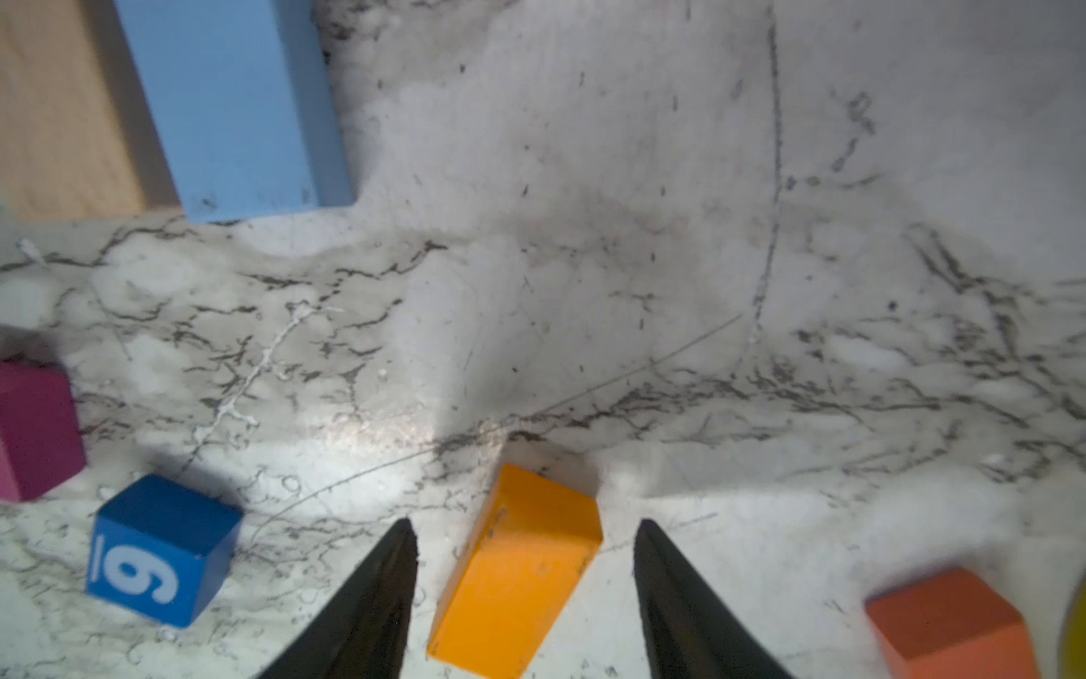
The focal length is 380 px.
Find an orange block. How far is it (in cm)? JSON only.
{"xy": [537, 536], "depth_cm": 9.4}
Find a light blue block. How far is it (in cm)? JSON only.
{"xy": [228, 57], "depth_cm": 6.6}
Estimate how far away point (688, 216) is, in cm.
8.5
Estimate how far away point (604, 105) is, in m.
0.08
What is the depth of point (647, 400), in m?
0.10
